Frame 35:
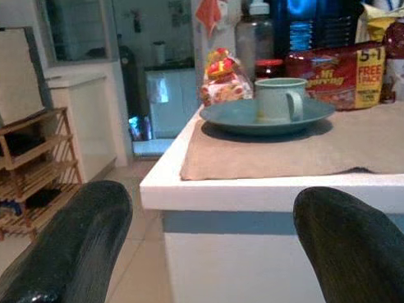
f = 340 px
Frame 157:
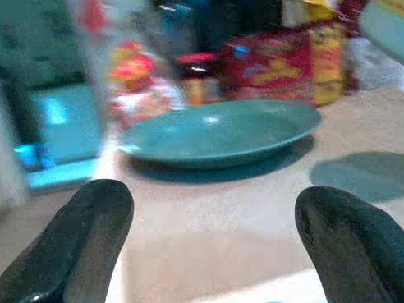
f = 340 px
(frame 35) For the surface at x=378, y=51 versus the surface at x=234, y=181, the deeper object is the surface at x=378, y=51.
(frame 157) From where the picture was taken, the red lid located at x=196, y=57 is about 535 mm away.
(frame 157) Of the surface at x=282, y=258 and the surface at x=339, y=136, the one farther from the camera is the surface at x=339, y=136.
